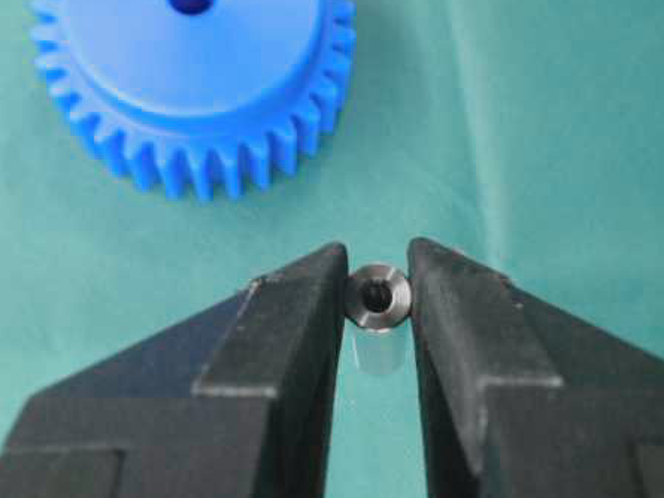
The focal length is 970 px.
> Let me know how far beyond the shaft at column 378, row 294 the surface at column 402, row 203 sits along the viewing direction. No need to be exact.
11 cm
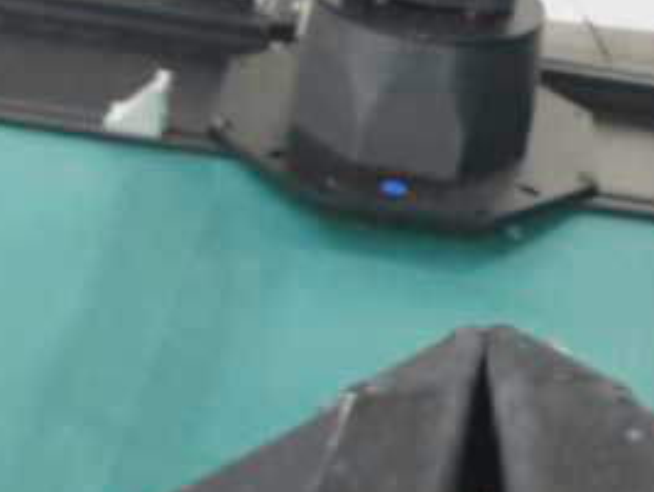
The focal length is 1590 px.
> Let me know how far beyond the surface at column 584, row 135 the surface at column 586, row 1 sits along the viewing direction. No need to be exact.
30 cm
